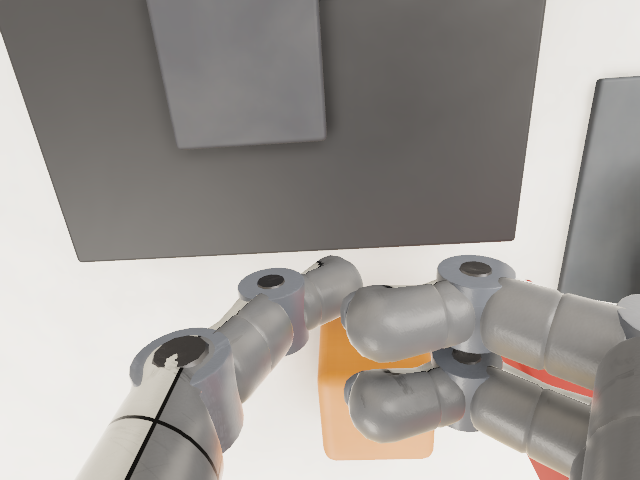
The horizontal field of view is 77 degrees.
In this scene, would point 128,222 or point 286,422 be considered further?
point 286,422

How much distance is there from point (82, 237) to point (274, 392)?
20.0 cm

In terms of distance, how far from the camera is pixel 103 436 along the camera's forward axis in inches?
2.60

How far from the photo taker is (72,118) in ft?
0.530

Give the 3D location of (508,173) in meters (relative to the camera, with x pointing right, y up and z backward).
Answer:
(0.077, 0.027, -0.165)

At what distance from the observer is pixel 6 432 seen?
35.0 centimetres

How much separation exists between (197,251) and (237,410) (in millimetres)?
109

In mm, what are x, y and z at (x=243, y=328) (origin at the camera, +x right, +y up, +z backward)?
(-17, -20, -92)

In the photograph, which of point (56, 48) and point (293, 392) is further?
point (293, 392)

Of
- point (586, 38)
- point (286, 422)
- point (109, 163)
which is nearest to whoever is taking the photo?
point (109, 163)

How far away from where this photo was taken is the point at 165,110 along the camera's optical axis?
159 mm

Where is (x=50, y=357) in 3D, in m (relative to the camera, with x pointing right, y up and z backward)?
(-0.211, -0.092, -0.316)

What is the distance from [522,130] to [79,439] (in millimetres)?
410

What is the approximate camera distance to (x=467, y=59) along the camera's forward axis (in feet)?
0.487

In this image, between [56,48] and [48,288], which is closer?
[56,48]

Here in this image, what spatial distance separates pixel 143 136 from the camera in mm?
163

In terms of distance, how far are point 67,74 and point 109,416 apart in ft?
0.958

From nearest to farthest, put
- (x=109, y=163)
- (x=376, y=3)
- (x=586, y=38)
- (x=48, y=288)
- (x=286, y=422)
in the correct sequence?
1. (x=376, y=3)
2. (x=109, y=163)
3. (x=586, y=38)
4. (x=48, y=288)
5. (x=286, y=422)

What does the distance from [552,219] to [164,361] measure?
256mm

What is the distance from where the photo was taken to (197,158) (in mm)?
166

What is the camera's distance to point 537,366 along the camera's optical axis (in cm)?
7.7

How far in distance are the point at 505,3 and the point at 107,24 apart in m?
0.143

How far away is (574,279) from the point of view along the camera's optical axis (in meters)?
0.269
